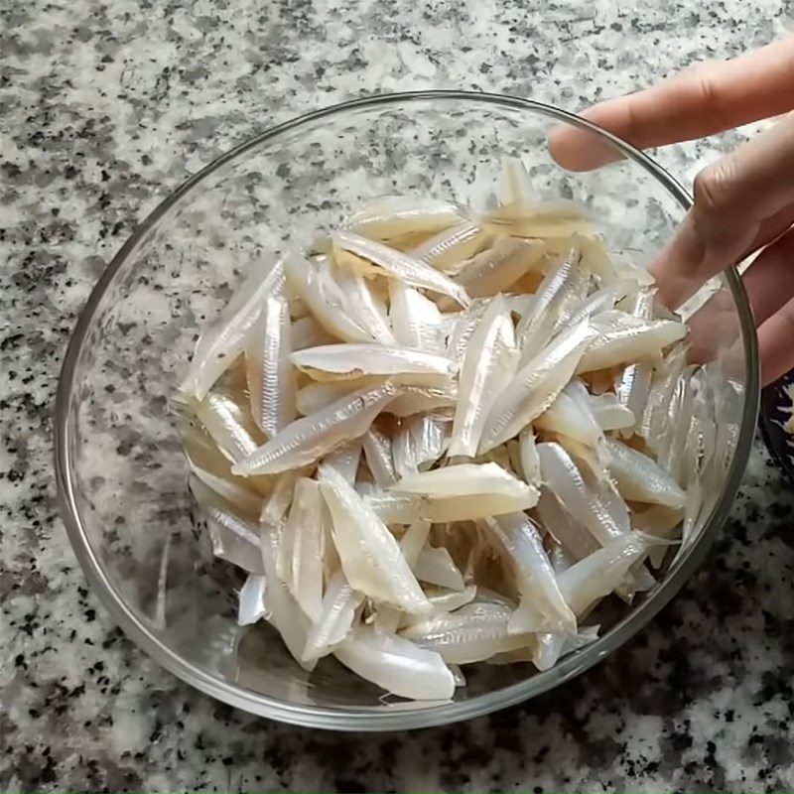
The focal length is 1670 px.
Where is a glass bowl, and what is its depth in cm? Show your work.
Pixel: (190, 295)
Edge pixels: (110, 607), (562, 111)
Apparent size = sqrt((562 - 110)^2 + (607 - 111)^2) = 671 px
Physical size ≈ 19.9 cm
Distance from the camera = focal length * physical size / apparent size = 1670 * 19.9 / 671 = 49.5 cm
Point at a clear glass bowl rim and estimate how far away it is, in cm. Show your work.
Pixel: (437, 711)
Edge pixels: (89, 582), (749, 319)
Apparent size = sqrt((749 - 89)^2 + (582 - 319)^2) = 710 px
Physical size ≈ 18.5 cm
Distance from the camera = focal length * physical size / apparent size = 1670 * 18.5 / 710 = 43.5 cm
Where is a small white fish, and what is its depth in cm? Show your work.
Pixel: (318, 433)
Edge pixels: (234, 472), (397, 389)
Apparent size = sqrt((397 - 234)^2 + (472 - 389)^2) = 183 px
Physical size ≈ 5.0 cm
Distance from the camera = focal length * physical size / apparent size = 1670 * 5.0 / 183 = 45.6 cm
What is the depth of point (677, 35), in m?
0.590
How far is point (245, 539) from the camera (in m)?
0.461
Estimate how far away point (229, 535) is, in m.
0.463
